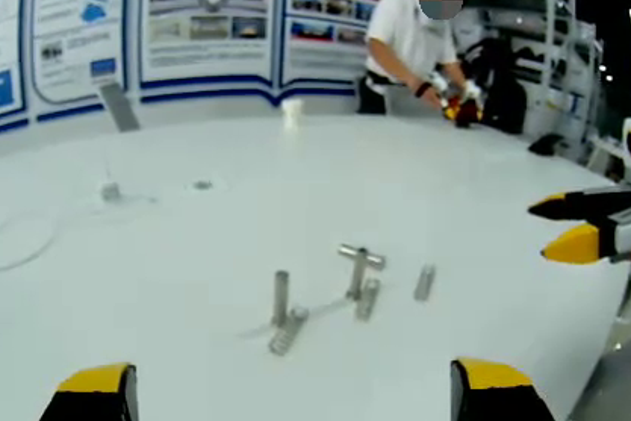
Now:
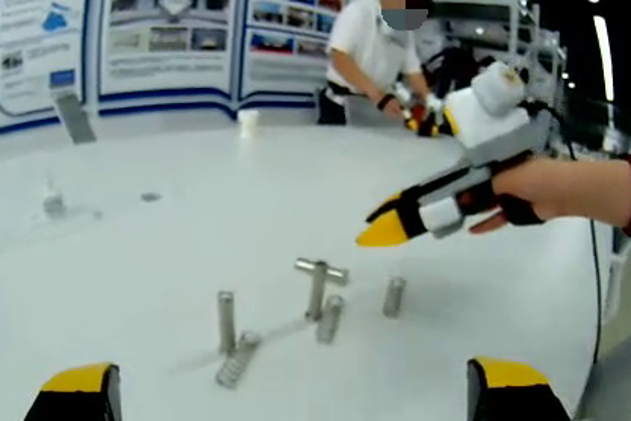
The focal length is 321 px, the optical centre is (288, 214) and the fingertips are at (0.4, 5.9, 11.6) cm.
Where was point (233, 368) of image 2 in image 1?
[284, 338]
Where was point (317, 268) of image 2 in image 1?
[358, 254]
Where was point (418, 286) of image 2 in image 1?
[447, 274]
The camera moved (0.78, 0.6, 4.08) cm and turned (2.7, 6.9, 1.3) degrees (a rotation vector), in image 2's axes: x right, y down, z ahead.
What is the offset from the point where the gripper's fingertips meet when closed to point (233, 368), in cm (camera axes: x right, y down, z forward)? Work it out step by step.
Match in image 1: (284, 338)
Lens distortion: too large to triangulate
Depth ≈ 22.1 cm
Right of the camera ≈ -4.2 cm
Down from the camera ≈ 11.6 cm
From the fingertips = (right, down, depth) − fingertips = (-4.2, 11.6, 22.1) − (0.4, 5.9, 11.6) = (-4.6, 5.7, 10.5) cm
Would the fingertips close on that exact spot? no
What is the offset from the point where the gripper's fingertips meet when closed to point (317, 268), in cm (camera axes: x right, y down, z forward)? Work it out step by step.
Match in image 1: (358, 254)
Lens distortion: small
Corrected for the turn = (358, 254) rotated by (-2.7, -6.9, -1.3) degrees = (320, 267)
Disparity in x = 320 − 317 = 3 px, too small to triangulate
Depth ≈ 26.1 cm
Right of the camera = (x − centre x) × depth ÷ focal length = (317 − 288) × 26.1 ÷ 321 = 2.4 cm
Down from the camera = (y − centre y) × depth ÷ focal length = (268 − 214) × 26.1 ÷ 321 = 4.4 cm
From the fingertips = (right, down, depth) − fingertips = (2.4, 4.4, 26.1) − (0.4, 5.9, 11.6) = (2.0, -1.5, 14.5) cm
Would the fingertips close on that exact spot? no
